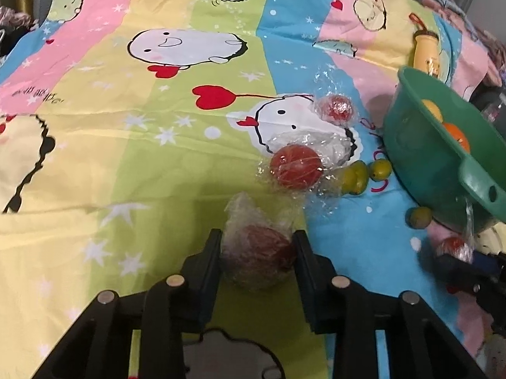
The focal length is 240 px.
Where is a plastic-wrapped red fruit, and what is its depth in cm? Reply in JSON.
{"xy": [295, 166], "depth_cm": 14.4}
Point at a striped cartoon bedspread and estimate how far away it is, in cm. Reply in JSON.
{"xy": [100, 157], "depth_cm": 13.9}
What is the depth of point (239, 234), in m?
0.099
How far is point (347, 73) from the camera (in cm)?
31.1
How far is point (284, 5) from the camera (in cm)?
35.5
